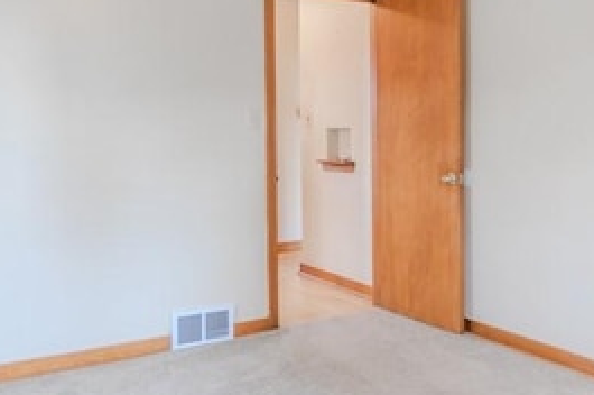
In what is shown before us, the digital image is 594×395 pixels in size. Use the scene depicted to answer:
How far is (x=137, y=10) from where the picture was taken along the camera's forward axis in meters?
3.82

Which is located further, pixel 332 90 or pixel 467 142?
pixel 332 90

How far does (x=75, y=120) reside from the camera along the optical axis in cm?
370

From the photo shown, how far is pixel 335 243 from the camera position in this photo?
561cm

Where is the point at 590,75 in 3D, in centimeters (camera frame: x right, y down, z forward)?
(146, -61, 326)

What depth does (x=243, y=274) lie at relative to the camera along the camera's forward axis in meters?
4.25

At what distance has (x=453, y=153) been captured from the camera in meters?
4.07

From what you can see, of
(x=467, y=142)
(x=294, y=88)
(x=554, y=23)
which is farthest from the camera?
(x=294, y=88)

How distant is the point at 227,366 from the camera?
372 centimetres

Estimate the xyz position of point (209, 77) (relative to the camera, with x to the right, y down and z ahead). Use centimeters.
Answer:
(-50, -71, 405)

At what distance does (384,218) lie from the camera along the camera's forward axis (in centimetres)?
475

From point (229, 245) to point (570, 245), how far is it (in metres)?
1.96

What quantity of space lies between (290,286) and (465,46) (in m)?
2.54

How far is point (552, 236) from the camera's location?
3.55 metres

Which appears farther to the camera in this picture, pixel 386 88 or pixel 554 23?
pixel 386 88

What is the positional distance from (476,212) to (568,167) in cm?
76

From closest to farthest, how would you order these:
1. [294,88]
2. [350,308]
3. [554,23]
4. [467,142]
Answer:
[554,23], [467,142], [350,308], [294,88]

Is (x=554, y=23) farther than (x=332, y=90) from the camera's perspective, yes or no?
No

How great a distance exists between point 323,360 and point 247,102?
1.58 m

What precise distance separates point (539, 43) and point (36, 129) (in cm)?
265

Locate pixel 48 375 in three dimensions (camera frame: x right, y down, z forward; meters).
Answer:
(-1.26, 0.90, 3.67)

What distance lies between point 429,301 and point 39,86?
2.60 meters

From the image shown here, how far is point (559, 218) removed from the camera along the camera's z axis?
3.50 m
